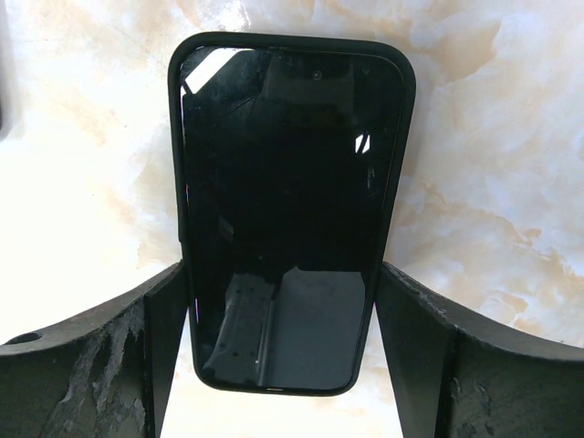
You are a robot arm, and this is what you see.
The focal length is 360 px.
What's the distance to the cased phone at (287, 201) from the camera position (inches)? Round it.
5 in.
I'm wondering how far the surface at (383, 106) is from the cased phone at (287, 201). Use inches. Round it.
2 in.
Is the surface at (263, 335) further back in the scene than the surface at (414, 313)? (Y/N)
Y.
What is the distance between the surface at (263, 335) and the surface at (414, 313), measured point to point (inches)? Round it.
3 in.
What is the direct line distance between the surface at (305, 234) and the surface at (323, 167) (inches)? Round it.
1 in.
